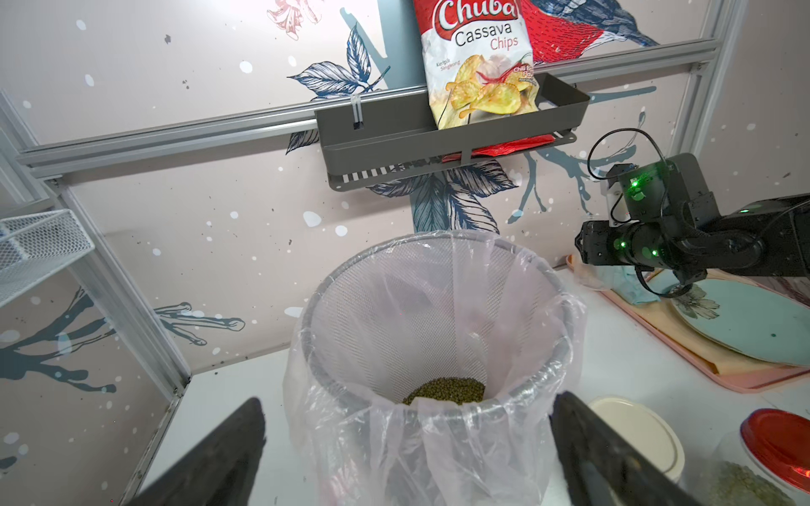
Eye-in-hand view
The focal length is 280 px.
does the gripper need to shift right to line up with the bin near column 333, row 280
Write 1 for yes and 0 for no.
0

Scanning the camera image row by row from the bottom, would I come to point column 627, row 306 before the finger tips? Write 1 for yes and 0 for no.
0.

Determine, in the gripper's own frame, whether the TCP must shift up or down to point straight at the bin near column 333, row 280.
To aim directly at the bin near column 333, row 280, the end effector must shift, in its own frame, down.

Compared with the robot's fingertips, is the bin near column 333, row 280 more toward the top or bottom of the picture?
The bin near column 333, row 280 is nearer the top of the picture than the robot's fingertips.

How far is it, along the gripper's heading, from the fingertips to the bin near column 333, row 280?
The bin near column 333, row 280 lies ahead of the gripper tips, along the gripper axis, by 19.7 centimetres.

